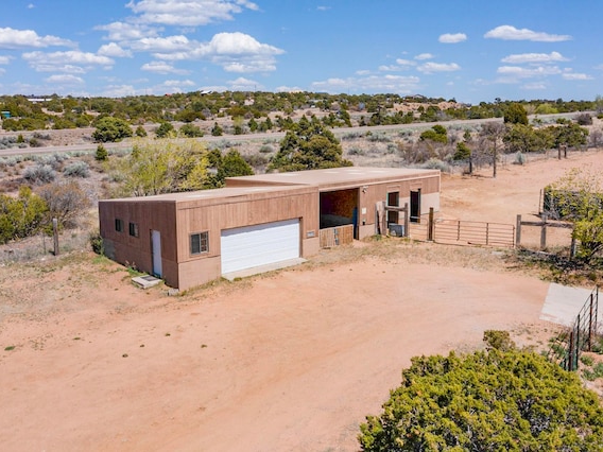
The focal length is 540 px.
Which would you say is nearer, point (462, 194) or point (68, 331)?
point (68, 331)

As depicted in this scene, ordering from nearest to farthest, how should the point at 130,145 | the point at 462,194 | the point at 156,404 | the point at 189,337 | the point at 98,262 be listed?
the point at 156,404
the point at 189,337
the point at 98,262
the point at 462,194
the point at 130,145

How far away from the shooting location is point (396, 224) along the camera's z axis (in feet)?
85.2

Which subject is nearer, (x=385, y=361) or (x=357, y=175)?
(x=385, y=361)

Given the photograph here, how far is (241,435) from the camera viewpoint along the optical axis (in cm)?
1008

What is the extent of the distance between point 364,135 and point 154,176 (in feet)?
120

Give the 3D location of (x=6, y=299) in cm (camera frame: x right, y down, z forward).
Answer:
(-961, 240, 1762)

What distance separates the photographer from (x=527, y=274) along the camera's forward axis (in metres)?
19.4

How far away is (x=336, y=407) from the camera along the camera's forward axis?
10891mm

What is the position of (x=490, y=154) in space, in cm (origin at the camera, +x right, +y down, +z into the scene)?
(1580, -598, 4506)

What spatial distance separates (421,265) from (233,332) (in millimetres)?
9069

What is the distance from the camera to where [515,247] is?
74.5 ft

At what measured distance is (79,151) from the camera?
46.8m

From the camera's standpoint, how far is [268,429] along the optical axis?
1024cm

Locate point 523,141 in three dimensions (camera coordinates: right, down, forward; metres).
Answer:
(21.42, -8.13, 52.06)

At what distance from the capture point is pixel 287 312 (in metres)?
16.3

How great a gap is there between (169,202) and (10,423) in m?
8.76

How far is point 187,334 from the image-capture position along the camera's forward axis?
14.7 meters

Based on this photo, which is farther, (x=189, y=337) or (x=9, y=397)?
(x=189, y=337)

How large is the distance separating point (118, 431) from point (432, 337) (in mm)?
7911

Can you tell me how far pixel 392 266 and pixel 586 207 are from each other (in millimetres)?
7157

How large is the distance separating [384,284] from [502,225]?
1034 centimetres

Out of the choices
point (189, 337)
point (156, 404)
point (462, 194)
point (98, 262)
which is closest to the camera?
point (156, 404)
